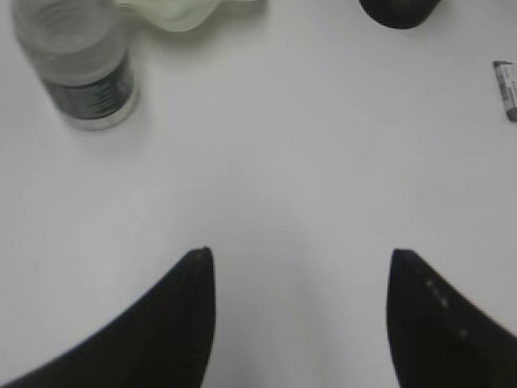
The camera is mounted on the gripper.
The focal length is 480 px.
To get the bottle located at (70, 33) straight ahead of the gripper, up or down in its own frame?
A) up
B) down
A
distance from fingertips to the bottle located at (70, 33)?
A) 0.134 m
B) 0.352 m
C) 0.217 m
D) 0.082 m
C
